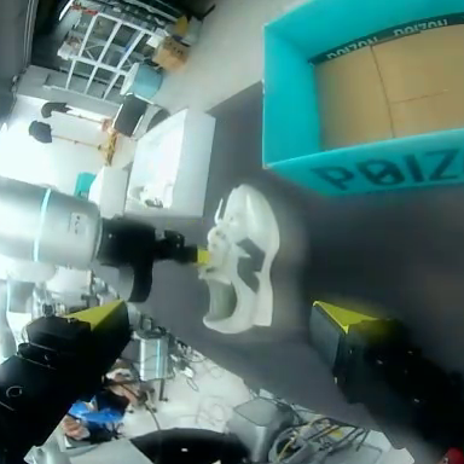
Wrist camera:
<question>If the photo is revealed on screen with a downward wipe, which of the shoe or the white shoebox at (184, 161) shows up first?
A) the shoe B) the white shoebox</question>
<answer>B</answer>
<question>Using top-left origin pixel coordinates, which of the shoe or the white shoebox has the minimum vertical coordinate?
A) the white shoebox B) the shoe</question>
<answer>A</answer>
